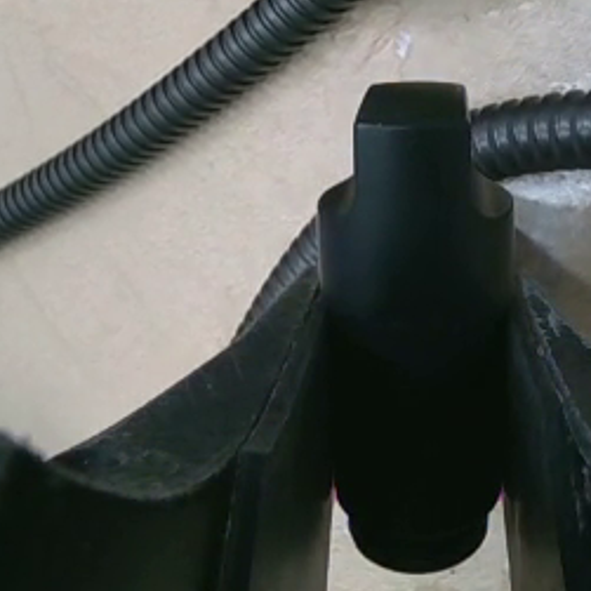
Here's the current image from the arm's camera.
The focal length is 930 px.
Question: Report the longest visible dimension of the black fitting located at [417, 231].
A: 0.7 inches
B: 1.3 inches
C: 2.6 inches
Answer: C

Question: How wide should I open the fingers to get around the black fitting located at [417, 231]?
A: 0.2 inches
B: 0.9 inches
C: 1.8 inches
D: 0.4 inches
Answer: B

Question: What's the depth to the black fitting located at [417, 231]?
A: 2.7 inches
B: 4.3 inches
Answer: B

